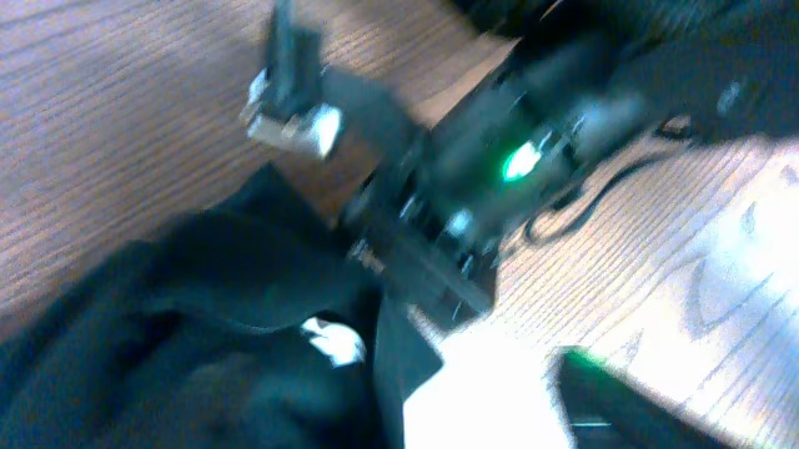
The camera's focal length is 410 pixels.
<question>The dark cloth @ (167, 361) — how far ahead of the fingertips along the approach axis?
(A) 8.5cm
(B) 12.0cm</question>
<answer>A</answer>
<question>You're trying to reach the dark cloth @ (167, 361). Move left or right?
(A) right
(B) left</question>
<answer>B</answer>
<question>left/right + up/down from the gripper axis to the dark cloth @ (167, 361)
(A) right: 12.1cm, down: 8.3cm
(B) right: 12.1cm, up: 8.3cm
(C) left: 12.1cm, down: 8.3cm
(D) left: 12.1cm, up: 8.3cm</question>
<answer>C</answer>
